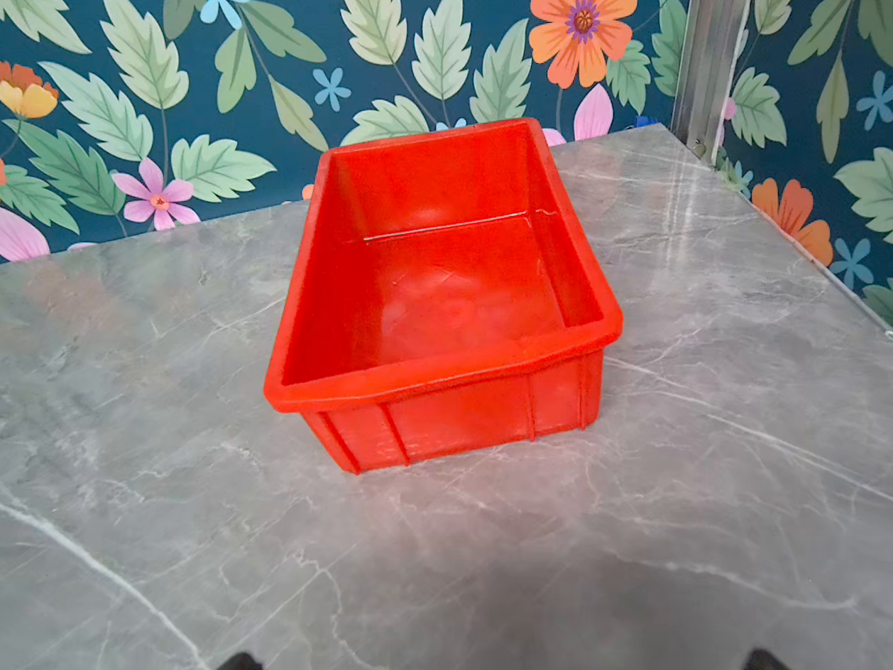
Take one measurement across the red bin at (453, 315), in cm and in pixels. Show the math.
True span: about 12.8 cm
Opposite edges: (280, 323), (597, 264)
Span in pixels = sqrt((597 - 280)^2 + (323 - 264)^2) = 322 px
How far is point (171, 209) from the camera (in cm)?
40.7
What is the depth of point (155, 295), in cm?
32.6
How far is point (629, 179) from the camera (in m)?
0.35
